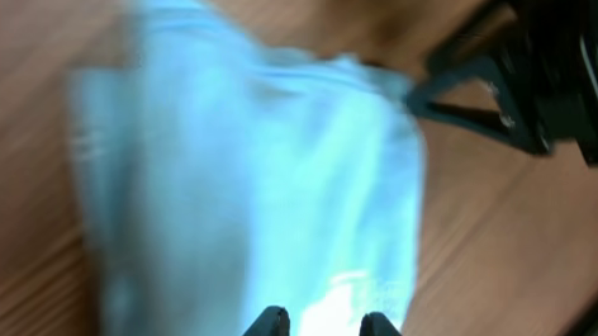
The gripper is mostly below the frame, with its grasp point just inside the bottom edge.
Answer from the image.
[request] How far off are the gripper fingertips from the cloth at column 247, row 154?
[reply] It's 16.3 cm.
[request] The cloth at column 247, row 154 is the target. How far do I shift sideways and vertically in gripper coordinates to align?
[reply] Go 4.6 cm to the left and 2.1 cm down.
